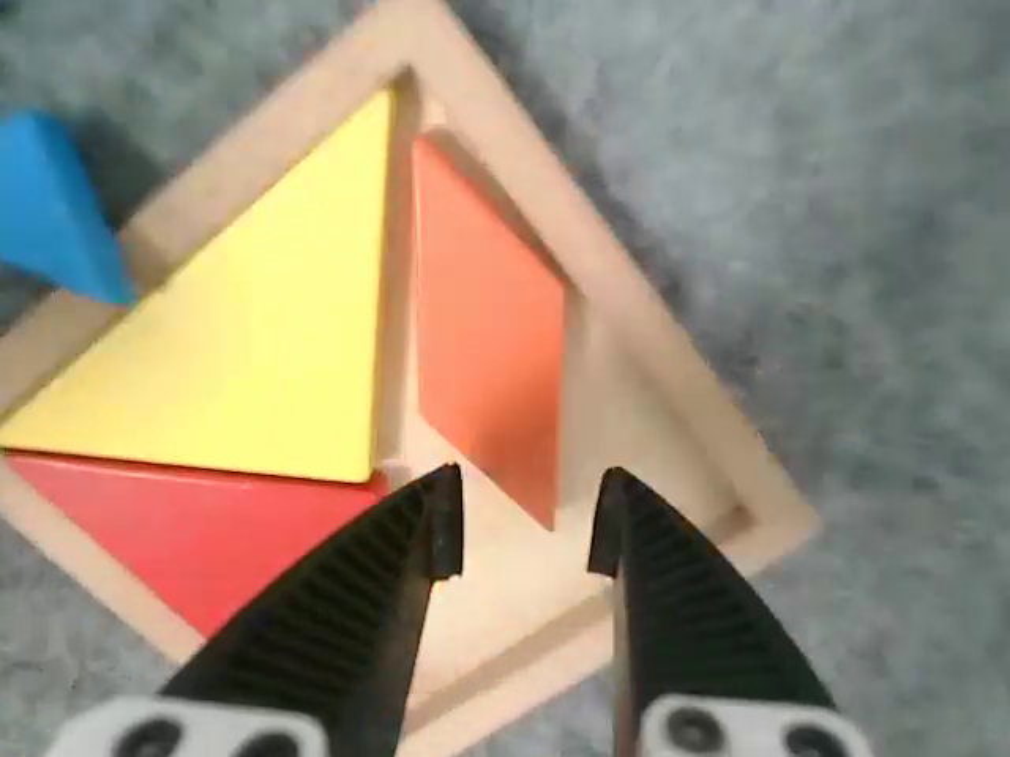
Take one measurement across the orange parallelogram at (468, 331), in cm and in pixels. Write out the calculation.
True size ≈ 2.6 cm
Opposite edges: (417, 332), (564, 331)
Apparent size = √((564 - 417)² + (332 - 331)²) = 147 px
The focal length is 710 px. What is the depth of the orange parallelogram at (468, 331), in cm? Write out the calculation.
Depth = focal length × true size / apparent size = 710 × 2.6 / 147 = 12.6 cm
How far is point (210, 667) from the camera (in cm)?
7.9
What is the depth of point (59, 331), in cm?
12.1
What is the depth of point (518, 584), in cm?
14.8
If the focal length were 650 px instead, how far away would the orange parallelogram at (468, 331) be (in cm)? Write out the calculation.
Depth = focal length × true size / apparent size = 650 × 2.6 / 147 = 11.5 cm
